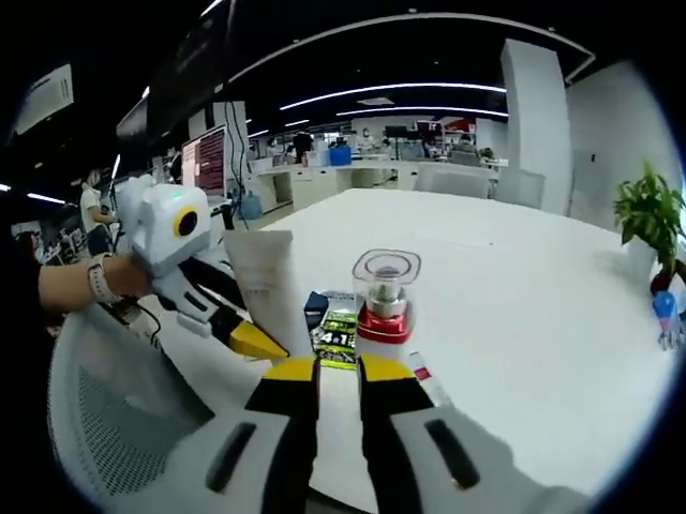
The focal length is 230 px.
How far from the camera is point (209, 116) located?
561 mm

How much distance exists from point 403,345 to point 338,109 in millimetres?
5989

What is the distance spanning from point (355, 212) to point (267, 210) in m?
3.329

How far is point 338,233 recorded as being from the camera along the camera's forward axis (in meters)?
0.626

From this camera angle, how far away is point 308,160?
292.2cm

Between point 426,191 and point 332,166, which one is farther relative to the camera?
point 332,166

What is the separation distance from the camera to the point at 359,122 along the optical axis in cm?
496.8

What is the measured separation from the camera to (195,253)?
0.185 m

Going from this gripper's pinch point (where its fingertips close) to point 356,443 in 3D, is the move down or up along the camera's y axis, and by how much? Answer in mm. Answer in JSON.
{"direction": "down", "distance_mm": 122}

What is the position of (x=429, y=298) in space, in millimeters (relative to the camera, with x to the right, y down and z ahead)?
(144, 68, 344)

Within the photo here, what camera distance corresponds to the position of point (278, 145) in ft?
16.170

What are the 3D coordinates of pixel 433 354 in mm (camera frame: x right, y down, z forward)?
(115, 122, 244)

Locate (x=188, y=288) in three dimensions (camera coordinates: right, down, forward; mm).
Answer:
(-131, 27, 160)

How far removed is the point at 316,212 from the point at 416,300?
0.595m

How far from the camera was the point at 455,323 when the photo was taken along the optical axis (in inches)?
11.21

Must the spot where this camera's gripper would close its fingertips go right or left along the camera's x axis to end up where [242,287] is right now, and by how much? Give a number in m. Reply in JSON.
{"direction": "left", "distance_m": 0.085}

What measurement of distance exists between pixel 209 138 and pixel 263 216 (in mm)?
3225

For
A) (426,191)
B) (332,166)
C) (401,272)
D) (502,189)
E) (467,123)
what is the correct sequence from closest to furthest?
(401,272) < (426,191) < (502,189) < (332,166) < (467,123)

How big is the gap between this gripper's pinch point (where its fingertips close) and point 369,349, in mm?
18

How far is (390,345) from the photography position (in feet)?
0.439

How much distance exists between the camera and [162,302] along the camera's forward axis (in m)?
0.149

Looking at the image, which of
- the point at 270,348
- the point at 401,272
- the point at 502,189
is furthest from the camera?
the point at 502,189

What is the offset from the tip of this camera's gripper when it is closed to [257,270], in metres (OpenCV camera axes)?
(-0.069, -0.046, 0.022)

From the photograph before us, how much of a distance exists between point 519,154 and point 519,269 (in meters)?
2.318

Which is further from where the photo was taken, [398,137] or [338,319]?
[398,137]

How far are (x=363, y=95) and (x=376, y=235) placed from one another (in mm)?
5521

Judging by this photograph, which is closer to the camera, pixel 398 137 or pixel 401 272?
pixel 401 272
